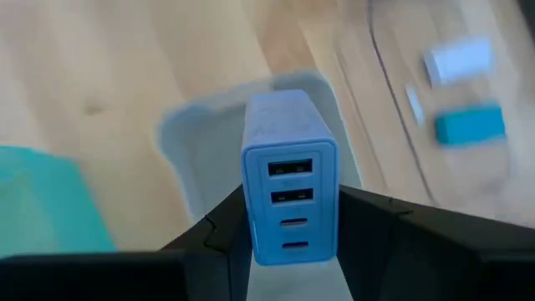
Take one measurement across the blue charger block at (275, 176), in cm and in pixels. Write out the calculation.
Physical span ≈ 2.7 cm
Endpoints: (242, 178), (338, 175)
Span in pixels = √((338 − 242)² + (178 − 175)²) = 96 px
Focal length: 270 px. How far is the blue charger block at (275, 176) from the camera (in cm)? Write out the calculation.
Depth = focal length × physical span / span in pixels = 270 × 2.7 / 96 = 7.6 cm
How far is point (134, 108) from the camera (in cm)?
27.0
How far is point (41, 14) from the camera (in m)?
0.265
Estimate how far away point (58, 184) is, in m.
0.254
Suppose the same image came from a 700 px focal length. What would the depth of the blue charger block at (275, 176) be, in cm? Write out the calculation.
Depth = focal length × physical span / span in pixels = 700 × 2.7 / 96 = 19.7 cm
